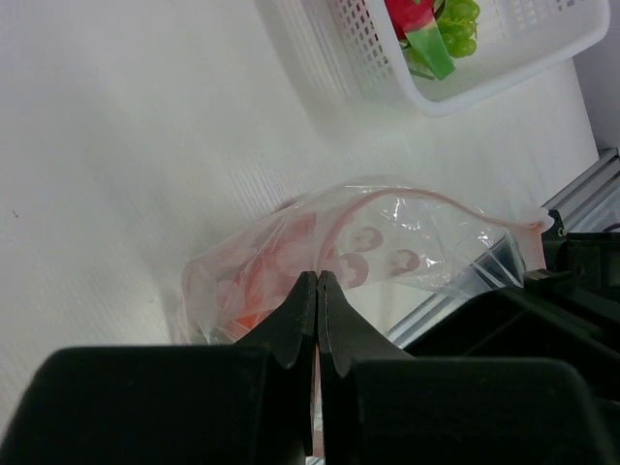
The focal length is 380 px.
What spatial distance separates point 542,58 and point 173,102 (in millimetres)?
383

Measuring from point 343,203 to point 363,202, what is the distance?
0.090 feet

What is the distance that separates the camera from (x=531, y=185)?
0.552 m

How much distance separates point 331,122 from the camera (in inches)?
15.60

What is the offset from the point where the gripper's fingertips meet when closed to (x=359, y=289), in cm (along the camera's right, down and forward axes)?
(4.9, 4.3, 27.0)

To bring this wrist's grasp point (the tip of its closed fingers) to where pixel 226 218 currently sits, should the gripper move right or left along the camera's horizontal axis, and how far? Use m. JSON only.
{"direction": "left", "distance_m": 0.082}

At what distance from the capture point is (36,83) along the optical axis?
281mm

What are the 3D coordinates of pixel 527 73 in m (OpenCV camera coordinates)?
(0.220, -0.166, 0.388)

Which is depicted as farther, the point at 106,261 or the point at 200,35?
the point at 200,35

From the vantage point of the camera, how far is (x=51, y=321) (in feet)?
0.945

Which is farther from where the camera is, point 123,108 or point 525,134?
point 525,134

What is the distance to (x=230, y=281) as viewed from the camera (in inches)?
13.61

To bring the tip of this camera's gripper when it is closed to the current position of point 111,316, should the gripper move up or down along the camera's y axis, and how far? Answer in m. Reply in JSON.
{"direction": "down", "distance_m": 0.049}

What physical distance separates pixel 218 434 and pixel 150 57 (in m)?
0.355

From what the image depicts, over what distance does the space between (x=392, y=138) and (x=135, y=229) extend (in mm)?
287

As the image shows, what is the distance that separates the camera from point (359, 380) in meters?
0.034

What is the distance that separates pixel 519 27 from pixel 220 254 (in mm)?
498

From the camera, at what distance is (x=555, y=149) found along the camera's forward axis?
577 millimetres

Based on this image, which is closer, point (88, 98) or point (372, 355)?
point (372, 355)

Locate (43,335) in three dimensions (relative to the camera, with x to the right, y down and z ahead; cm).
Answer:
(-20.8, 7.8, 28.6)

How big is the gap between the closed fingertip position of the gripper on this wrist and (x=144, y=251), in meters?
0.221

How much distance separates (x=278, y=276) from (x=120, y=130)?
185mm

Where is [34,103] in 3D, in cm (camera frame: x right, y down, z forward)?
(-21.1, -9.8, 28.1)

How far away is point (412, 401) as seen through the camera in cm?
3.1

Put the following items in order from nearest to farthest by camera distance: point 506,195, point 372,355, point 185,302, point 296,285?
1. point 372,355
2. point 296,285
3. point 185,302
4. point 506,195

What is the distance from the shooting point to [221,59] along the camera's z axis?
0.343 metres

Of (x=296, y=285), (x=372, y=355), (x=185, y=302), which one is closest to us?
(x=372, y=355)
